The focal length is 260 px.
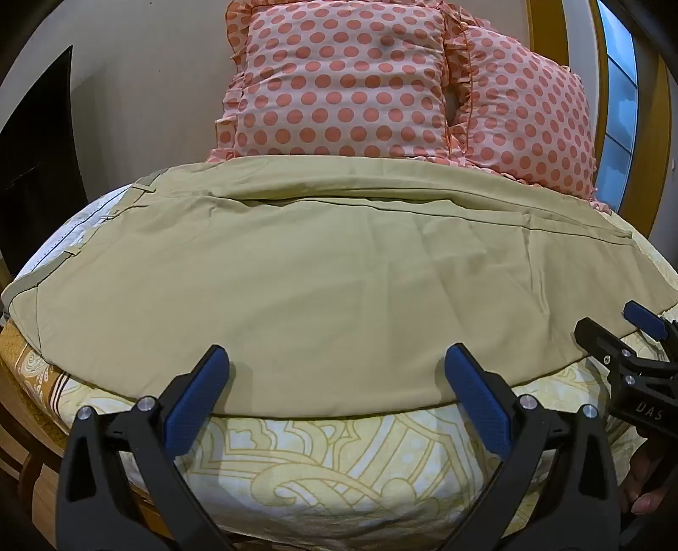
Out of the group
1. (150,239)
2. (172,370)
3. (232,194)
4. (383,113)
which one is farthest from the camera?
(383,113)

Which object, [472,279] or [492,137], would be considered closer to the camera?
[472,279]

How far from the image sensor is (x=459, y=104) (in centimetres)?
46.6

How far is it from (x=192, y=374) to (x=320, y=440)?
0.182 feet

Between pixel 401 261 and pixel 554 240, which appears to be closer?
pixel 401 261

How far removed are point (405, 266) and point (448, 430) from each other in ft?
0.352

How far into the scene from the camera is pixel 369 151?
0.425 m

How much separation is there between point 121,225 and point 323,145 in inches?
13.84

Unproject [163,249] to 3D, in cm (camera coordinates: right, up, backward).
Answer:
(-15.0, 2.5, -18.8)

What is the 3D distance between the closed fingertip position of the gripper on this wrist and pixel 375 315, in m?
0.026

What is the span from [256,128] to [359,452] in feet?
1.641

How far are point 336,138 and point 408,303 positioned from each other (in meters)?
0.380

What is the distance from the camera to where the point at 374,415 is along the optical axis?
0.097m

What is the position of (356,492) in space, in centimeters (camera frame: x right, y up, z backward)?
(0.7, -7.8, -7.0)

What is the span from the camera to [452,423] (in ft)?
0.297

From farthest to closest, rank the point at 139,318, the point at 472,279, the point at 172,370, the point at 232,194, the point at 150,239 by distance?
the point at 232,194
the point at 150,239
the point at 472,279
the point at 139,318
the point at 172,370

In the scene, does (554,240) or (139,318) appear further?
(554,240)

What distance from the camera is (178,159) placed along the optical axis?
555mm

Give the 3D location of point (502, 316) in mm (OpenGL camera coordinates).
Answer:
(101, -24, -136)

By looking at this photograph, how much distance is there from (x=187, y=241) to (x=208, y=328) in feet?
0.356

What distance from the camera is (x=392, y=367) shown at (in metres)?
0.115

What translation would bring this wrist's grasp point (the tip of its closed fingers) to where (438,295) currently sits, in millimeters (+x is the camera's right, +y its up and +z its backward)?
(61, 24, -19)

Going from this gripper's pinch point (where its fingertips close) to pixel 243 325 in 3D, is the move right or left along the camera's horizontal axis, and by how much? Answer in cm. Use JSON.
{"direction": "left", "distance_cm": 5.0}

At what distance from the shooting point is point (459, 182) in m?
0.287

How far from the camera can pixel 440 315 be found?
0.135 metres

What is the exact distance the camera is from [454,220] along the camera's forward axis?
23.1cm

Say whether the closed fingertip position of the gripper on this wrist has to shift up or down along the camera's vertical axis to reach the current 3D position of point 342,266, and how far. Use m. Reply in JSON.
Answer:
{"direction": "up", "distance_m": 0.042}
